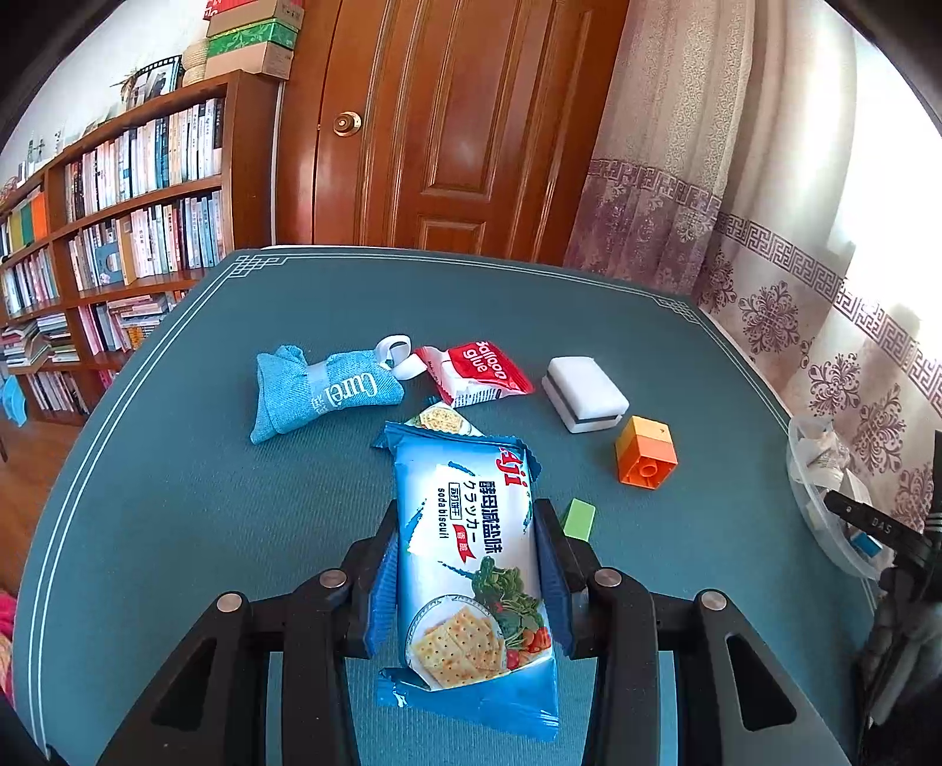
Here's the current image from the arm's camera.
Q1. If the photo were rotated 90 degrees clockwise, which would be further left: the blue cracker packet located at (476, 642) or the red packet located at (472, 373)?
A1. the blue cracker packet

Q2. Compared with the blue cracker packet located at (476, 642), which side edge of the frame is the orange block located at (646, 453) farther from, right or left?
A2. left

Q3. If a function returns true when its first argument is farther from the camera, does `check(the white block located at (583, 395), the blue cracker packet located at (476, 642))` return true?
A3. yes

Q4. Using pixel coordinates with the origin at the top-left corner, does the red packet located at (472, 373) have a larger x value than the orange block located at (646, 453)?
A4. no

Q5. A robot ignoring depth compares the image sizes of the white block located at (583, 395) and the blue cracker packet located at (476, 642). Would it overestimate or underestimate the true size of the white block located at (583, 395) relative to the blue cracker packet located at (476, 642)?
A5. underestimate

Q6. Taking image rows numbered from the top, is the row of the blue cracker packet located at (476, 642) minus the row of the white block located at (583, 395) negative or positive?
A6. positive

